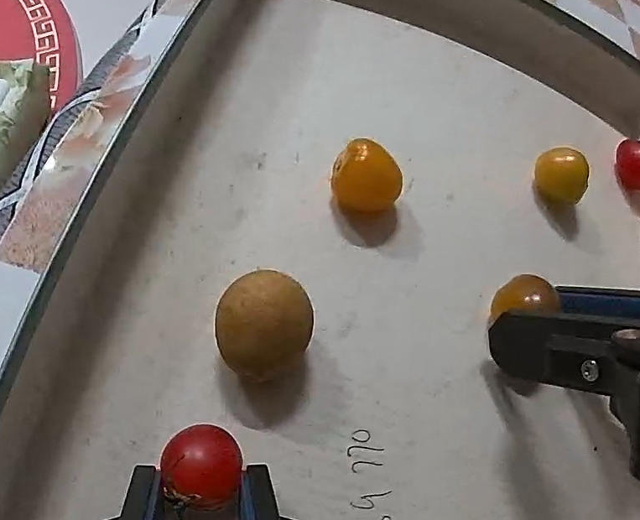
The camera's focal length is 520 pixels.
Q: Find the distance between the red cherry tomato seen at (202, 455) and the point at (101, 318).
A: 51 millimetres
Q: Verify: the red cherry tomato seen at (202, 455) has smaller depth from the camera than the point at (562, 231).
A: Yes
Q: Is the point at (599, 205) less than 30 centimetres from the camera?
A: Yes
